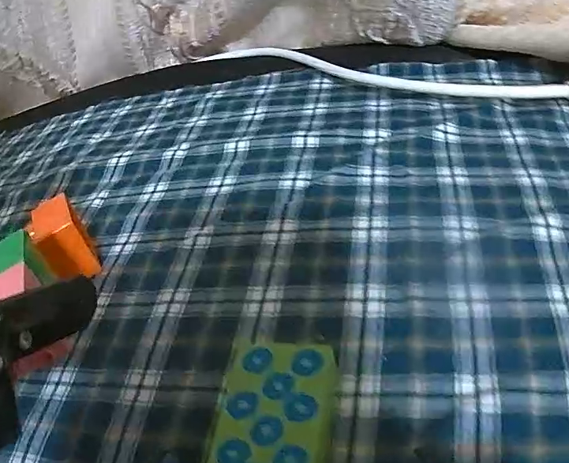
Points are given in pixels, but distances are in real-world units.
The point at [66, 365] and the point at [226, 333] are 6.8 cm apart.
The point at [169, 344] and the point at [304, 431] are 7.2 cm apart.
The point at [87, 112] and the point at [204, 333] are 27.9 cm apart.
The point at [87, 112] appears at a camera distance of 37.5 cm.
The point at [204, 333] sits 17.4 cm from the camera.
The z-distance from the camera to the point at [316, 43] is 35.9 cm.
